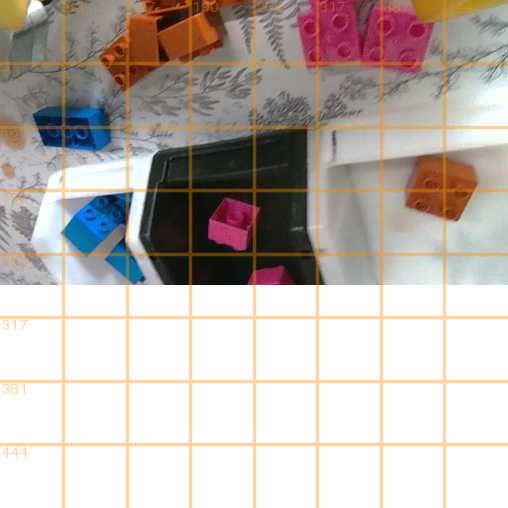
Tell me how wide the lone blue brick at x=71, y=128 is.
37 mm
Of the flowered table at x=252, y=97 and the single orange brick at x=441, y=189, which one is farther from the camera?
the flowered table
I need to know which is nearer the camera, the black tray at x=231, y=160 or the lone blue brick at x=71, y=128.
the black tray
